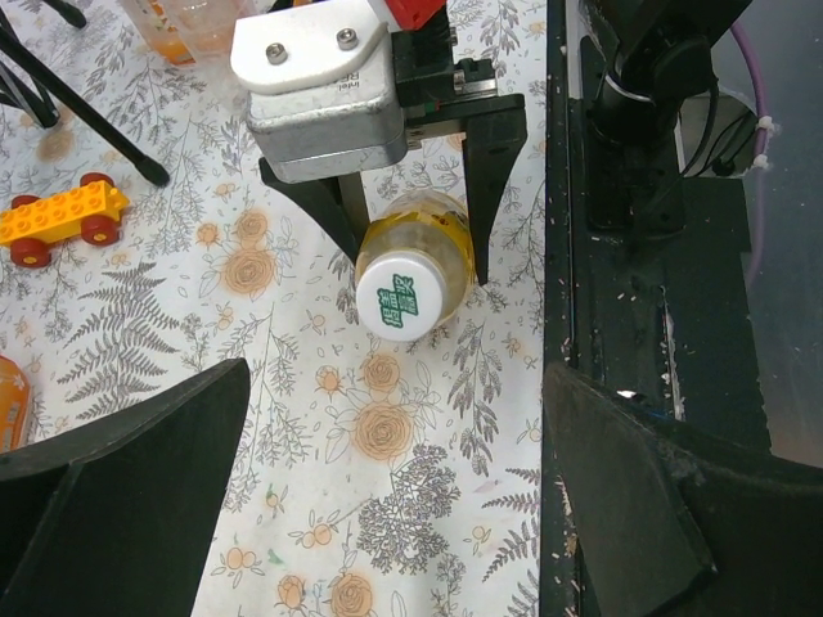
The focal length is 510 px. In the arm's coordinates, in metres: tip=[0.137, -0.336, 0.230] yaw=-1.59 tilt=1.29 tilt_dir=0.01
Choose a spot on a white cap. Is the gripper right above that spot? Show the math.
White cap: pixel (401, 288)
Where the gripper would land: (436, 464)
Error right in the image ≈ 0.000 m
Error up in the image ≈ 0.030 m
Image right, in the arm's axes = (cos(yaw), sin(yaw)) = (cos(-1.59), sin(-1.59)) = (-0.019, -1.000)
Image up, in the arm's axes = (-sin(yaw), cos(yaw)) = (1.000, -0.019)
Move = error right × image right + error up × image up = 0.000 × (-0.019, -1.000) + 0.030 × (1.000, -0.019) = (0.030, -0.001) m
New position = tip + move = (0.137, -0.336) + (0.030, -0.001) = (0.167, -0.337) m
Length of the move = √(0.030² + (-0.001)²) = 0.030 m
Lined up (within 0.02 m)? 0.030 ≥ 0.02, so no
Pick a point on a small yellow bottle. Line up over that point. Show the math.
Small yellow bottle: pixel (416, 260)
Where the gripper would land: (436, 464)
Error right in the image ≈ 0.005 m, after correcting for the viewing angle (in raw pixels, the point is left of the landing spot)
Error up in the image ≈ 0.037 m
Image right, in the arm's axes = (cos(yaw), sin(yaw)) = (cos(-1.59), sin(-1.59)) = (-0.019, -1.000)
Image up, in the arm's axes = (-sin(yaw), cos(yaw)) = (1.000, -0.019)
Move = error right × image right + error up × image up = 0.005 × (-0.019, -1.000) + 0.037 × (1.000, -0.019) = (0.037, -0.006) m
New position = tip + move = (0.137, -0.336) + (0.037, -0.006) = (0.174, -0.342) m
Length of the move = √(0.037² + (-0.006)²) = 0.037 m
Lined up before the move (within 0.02 m)? 0.037 ≥ 0.02, so no
